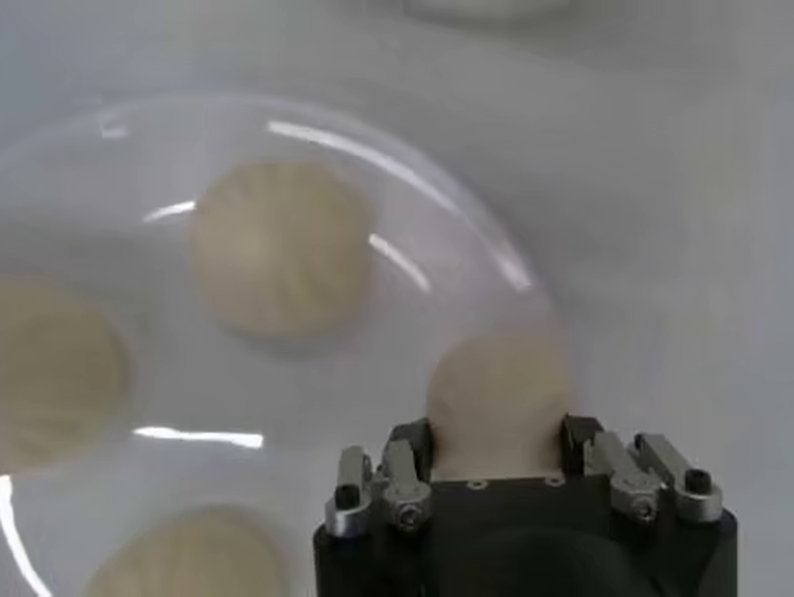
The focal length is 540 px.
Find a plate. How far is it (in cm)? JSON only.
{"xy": [70, 210], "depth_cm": 23.4}
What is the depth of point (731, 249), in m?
0.335
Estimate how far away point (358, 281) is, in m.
0.272
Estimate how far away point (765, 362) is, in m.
0.337
